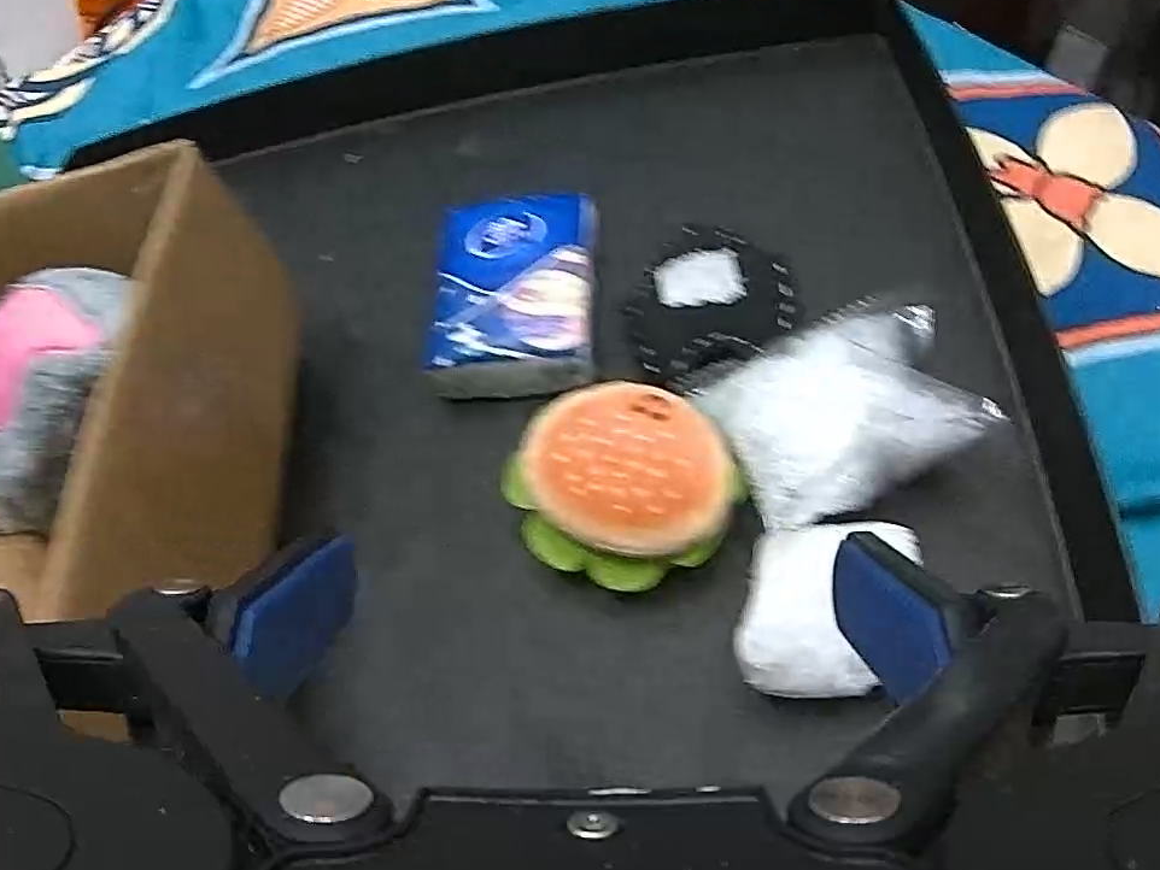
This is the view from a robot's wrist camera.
Keeping the burger plush where it is, which way must the black tray at (x=978, y=205) be moved to reach it, right or left?
=> left
Looking at the gripper camera image, is the blue tissue pack narrower than 100 millimeters? Write 1 for yes and 0 for no.
=> 1
Given the location of the blue tissue pack at (x=514, y=295), what camera-frame translation (left/right, up/down, forward/back) would bring the burger plush at (x=628, y=470) to it? Use mm. A rough figure will do. Use signs: + is right and down and forward.
=> (-33, -45, 55)
